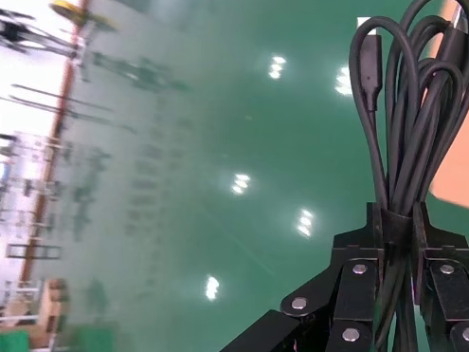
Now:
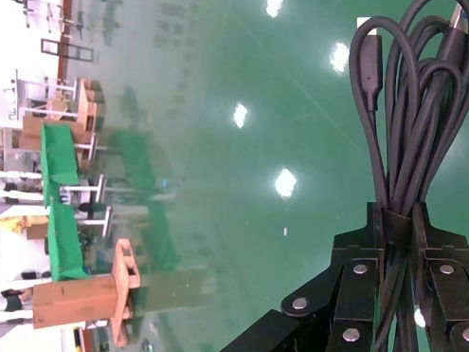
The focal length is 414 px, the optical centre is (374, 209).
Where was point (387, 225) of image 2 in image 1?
on the gripper
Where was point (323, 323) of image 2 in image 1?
on the gripper
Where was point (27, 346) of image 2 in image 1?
out of view
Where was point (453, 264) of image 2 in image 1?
on the gripper
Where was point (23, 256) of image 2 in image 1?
out of view
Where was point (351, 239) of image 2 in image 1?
on the gripper
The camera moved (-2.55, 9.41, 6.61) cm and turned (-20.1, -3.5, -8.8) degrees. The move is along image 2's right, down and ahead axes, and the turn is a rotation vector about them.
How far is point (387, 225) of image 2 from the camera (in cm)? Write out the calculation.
Same point in image 1: it moves with the camera, so can't triangulate
Depth by eye ≈ 15.8 cm
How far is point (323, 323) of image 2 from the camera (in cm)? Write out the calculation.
Same point in image 1: it moves with the camera, so can't triangulate
Depth by eye ≈ 10.9 cm
